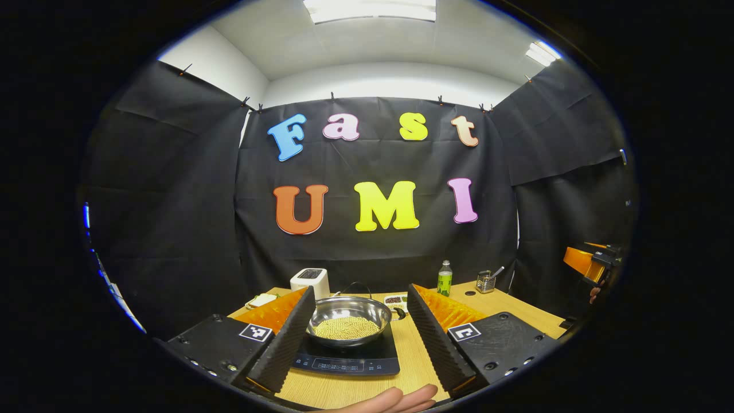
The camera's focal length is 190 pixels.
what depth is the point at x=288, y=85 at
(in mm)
1492 mm
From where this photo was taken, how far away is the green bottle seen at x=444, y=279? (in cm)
62.7 cm
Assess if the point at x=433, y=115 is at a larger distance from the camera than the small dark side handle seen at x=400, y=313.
Yep
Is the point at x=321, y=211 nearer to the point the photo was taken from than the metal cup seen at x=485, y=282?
Nope
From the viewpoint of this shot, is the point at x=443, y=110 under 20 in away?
Nope
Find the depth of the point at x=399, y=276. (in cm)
89.8 cm
